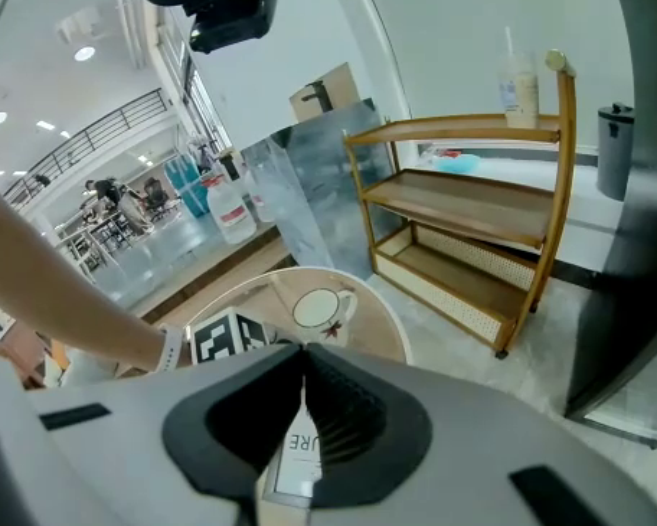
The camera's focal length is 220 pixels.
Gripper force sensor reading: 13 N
Hey, which is nearer the camera, the wooden shelf rack at pixel x=484, y=216 or the surface at x=304, y=251? -> the wooden shelf rack at pixel x=484, y=216
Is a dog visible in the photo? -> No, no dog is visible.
Is the surface at x=369, y=82 or the surface at x=147, y=131 the nearer one? -> the surface at x=369, y=82
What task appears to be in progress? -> The gripper appears to be handling a white item with printed lettering above a small round table.
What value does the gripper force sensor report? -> 13 N
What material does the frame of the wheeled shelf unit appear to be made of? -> It appears to be wood.
